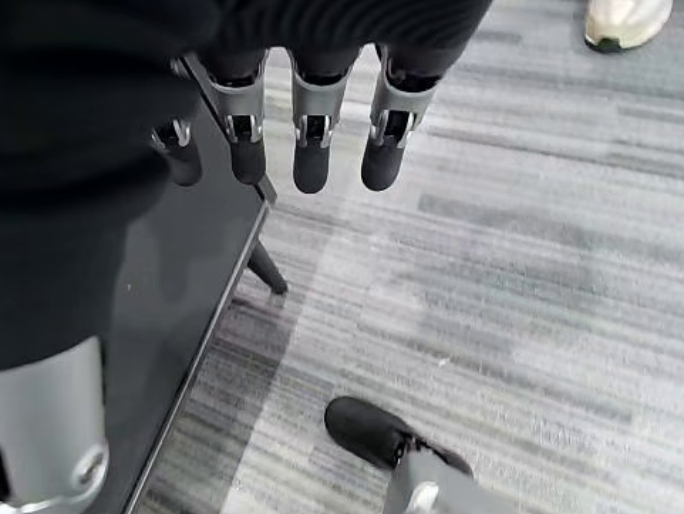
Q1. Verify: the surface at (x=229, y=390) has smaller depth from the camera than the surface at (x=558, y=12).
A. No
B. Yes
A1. B

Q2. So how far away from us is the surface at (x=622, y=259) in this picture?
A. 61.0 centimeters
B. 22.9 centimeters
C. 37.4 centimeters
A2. A

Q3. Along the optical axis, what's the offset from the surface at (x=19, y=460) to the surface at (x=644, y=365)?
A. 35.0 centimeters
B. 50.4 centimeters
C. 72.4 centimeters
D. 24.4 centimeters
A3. B

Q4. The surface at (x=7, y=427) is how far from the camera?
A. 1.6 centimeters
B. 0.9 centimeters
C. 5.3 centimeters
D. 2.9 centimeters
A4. C

